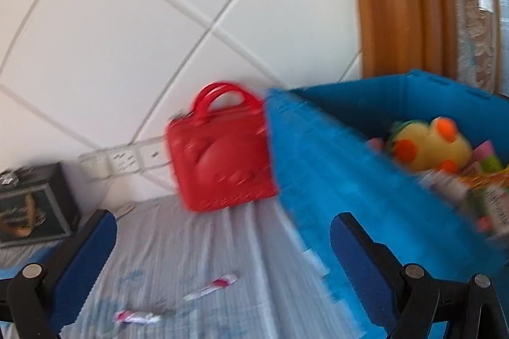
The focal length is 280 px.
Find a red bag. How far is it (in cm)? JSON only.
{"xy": [222, 164], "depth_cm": 59.9}
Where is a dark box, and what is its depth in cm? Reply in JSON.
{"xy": [27, 212], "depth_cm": 55.0}
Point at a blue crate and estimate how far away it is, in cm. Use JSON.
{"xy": [335, 191], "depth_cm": 28.8}
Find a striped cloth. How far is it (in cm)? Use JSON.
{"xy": [203, 335], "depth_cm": 36.3}
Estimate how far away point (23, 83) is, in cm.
57.0
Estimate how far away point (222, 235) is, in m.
0.591
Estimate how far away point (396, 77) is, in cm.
55.8
